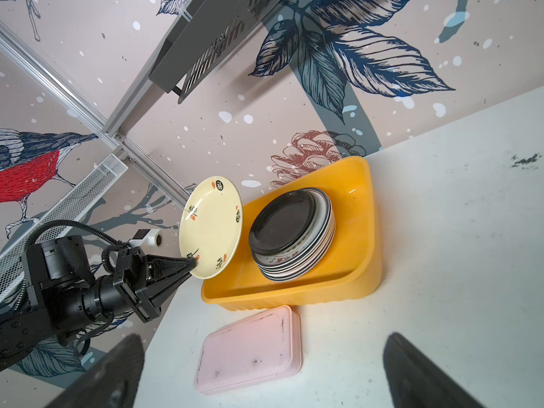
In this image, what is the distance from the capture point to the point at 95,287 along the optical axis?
342 millimetres

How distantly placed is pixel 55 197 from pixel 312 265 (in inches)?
25.93

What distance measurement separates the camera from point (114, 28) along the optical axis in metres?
0.527

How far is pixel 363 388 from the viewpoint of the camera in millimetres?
280

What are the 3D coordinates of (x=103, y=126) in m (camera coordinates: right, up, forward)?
(-0.495, 0.213, 0.700)

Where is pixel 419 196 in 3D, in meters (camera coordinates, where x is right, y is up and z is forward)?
(0.235, 0.011, 0.398)

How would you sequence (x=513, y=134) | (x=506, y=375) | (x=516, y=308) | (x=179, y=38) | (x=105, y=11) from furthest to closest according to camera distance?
1. (x=105, y=11)
2. (x=513, y=134)
3. (x=179, y=38)
4. (x=516, y=308)
5. (x=506, y=375)

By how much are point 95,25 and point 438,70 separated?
703 millimetres

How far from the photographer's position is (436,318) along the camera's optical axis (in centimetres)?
28.2

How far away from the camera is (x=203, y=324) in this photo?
0.529 m

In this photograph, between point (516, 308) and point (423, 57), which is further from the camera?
point (423, 57)

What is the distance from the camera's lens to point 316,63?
0.475m

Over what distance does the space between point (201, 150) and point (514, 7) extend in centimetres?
66.0

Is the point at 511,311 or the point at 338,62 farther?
the point at 338,62

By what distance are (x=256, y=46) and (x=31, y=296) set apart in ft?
1.737

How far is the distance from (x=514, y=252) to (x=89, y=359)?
0.827 metres

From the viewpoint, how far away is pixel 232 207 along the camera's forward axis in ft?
1.197

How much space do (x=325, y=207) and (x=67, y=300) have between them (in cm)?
41.3

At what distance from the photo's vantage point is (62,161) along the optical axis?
63.3 centimetres

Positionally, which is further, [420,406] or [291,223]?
[291,223]

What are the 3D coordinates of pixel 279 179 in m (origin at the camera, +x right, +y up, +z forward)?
(0.021, 0.066, 0.696)

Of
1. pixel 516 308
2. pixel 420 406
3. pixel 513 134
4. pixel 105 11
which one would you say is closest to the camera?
pixel 420 406

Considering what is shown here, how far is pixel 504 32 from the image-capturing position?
37.4 cm
